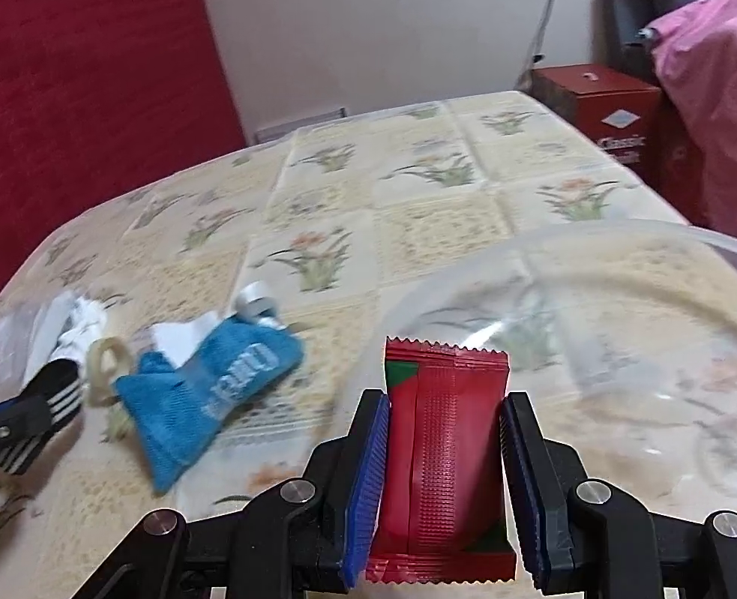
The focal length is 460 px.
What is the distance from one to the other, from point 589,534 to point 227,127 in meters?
1.880

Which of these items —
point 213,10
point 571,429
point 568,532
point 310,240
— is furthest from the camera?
point 213,10

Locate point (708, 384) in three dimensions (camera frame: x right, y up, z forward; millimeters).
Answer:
(146, -39, 159)

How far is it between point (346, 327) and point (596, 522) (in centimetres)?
20.2

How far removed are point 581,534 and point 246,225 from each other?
37.7 centimetres

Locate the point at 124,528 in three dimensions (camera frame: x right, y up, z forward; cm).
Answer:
(-12.5, -11.1, 18.5)

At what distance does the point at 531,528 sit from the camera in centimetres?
7.1

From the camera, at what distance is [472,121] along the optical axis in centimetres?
47.6

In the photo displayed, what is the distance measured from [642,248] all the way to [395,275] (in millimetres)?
153

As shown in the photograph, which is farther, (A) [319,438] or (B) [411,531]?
(A) [319,438]

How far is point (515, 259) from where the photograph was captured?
26.6cm

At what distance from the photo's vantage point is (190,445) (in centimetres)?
19.5

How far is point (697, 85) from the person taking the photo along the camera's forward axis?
0.881 m

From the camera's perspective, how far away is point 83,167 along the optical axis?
930 millimetres

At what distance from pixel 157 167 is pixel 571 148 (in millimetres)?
1208

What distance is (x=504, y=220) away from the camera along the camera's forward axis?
0.302 m

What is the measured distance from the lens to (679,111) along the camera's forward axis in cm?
101.6

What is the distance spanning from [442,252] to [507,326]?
0.083 metres

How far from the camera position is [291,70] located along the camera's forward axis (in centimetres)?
168.4

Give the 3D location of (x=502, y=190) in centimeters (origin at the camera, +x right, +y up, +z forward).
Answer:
(10.1, 8.4, 33.6)

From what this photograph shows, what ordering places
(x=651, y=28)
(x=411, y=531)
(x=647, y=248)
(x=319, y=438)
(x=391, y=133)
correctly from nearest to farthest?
1. (x=411, y=531)
2. (x=319, y=438)
3. (x=647, y=248)
4. (x=391, y=133)
5. (x=651, y=28)

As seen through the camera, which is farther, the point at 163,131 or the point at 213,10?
the point at 213,10

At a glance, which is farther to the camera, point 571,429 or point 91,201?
point 91,201
